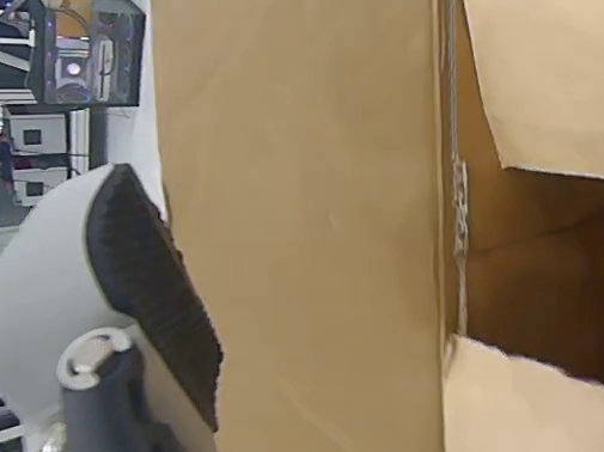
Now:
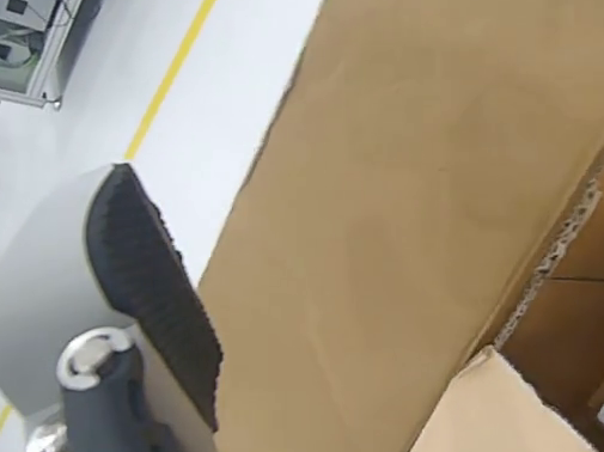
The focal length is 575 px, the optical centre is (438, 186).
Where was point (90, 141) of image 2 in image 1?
hidden
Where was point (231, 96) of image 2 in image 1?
hidden
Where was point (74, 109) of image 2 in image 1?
hidden
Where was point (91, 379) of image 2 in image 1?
on the gripper
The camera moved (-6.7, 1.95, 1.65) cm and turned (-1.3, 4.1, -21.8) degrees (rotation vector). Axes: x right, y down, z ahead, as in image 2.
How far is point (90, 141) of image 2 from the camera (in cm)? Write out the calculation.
In image 1: hidden, so can't triangulate
Depth ≈ 280.7 cm
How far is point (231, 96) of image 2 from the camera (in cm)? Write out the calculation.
In image 1: hidden, so can't triangulate
Depth ≈ 197.7 cm
